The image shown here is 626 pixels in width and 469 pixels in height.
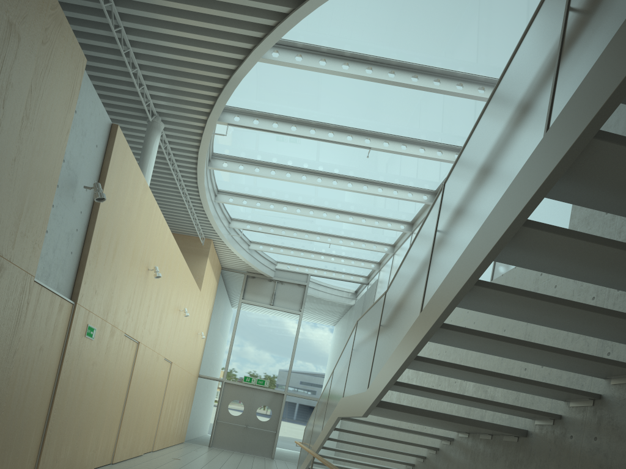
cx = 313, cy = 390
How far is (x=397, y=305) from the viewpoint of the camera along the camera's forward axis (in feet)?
14.5

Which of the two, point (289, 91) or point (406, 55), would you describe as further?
point (289, 91)

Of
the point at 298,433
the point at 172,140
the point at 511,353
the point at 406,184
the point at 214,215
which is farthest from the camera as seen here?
the point at 298,433

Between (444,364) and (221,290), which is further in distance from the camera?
(221,290)

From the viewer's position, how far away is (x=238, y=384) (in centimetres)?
1638

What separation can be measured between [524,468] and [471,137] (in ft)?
9.73

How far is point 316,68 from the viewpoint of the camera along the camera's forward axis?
655cm

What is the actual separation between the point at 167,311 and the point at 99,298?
382cm

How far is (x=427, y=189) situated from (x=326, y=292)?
7017 mm

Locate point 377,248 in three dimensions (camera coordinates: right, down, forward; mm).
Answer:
(1684, -3685, 13564)

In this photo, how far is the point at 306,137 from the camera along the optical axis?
8.28m

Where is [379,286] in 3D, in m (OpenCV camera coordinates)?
(1.90, -2.97, 14.86)

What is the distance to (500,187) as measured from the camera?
2601mm

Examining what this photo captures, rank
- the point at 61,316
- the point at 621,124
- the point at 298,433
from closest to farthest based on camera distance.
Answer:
the point at 621,124 → the point at 61,316 → the point at 298,433

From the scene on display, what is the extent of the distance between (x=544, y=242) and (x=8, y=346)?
4.16m

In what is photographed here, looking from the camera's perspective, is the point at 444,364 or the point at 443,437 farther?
the point at 443,437

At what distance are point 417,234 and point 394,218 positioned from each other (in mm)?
8064

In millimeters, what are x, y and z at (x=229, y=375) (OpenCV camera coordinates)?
(-2636, -460, 16408)

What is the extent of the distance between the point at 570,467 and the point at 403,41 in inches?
209

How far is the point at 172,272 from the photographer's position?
988 centimetres

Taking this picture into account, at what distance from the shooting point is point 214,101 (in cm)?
712

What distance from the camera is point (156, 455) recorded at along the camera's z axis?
10.9m

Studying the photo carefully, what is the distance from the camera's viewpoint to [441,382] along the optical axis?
7669 millimetres
